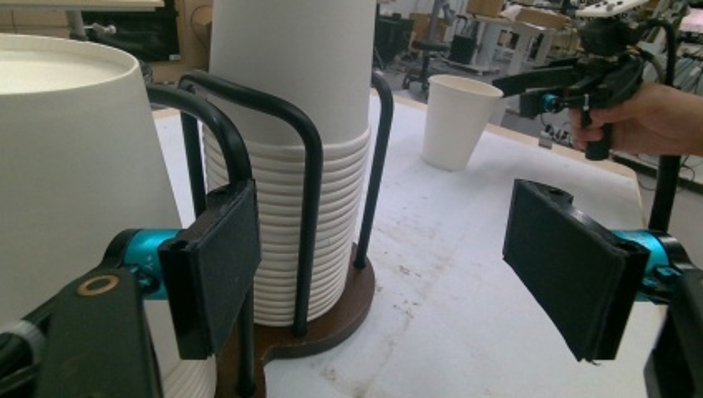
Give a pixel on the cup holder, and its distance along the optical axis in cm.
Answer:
[332, 319], 19.6 cm

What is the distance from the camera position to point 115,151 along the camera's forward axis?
79 millimetres

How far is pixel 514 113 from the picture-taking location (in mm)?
3118

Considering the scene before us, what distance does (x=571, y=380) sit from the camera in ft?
0.648

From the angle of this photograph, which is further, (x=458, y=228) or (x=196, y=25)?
(x=196, y=25)

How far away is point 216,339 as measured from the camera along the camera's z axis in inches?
2.81

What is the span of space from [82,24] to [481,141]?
180.2 centimetres

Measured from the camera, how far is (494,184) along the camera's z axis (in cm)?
39.4

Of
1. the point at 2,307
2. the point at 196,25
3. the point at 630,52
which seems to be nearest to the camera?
the point at 2,307

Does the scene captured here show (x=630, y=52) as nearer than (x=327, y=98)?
No

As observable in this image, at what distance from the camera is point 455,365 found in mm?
195

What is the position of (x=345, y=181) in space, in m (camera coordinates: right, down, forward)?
(-0.003, -0.007, 0.156)

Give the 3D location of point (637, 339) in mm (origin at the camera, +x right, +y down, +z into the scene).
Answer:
(184, 91, 230)

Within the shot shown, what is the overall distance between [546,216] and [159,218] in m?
0.100

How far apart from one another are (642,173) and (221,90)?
2.990 meters

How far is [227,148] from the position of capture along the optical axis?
0.101 metres

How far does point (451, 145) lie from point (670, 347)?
342mm

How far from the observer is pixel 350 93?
138 millimetres
